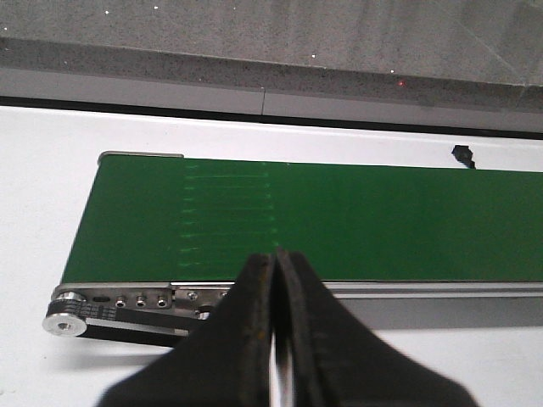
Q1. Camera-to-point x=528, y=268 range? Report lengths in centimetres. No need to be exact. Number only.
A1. 36

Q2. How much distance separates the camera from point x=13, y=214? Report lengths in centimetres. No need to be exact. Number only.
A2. 42

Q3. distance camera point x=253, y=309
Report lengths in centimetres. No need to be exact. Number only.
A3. 8

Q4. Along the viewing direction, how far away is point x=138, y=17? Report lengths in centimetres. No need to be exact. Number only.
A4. 60

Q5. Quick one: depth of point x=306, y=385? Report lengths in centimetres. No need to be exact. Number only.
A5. 7

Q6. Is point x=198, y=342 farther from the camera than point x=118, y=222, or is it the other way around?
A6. point x=118, y=222

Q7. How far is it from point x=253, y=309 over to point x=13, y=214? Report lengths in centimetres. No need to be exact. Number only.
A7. 42

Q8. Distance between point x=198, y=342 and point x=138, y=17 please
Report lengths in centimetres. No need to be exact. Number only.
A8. 62

